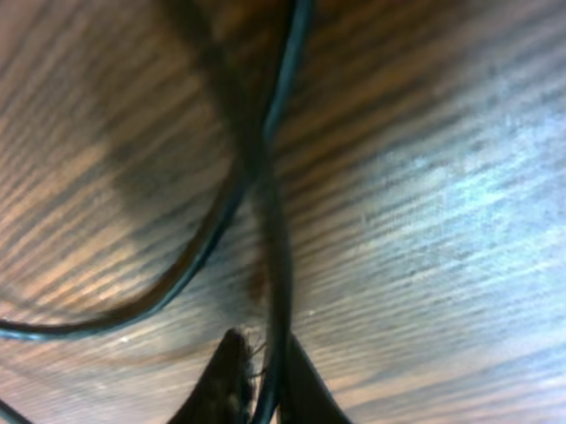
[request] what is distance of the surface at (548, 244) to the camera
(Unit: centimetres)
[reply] About 7.4 centimetres
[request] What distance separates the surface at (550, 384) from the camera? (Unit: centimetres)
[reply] About 10.3 centimetres
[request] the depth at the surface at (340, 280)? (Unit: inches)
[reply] About 3.5 inches
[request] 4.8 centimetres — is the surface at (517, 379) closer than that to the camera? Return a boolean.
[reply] False
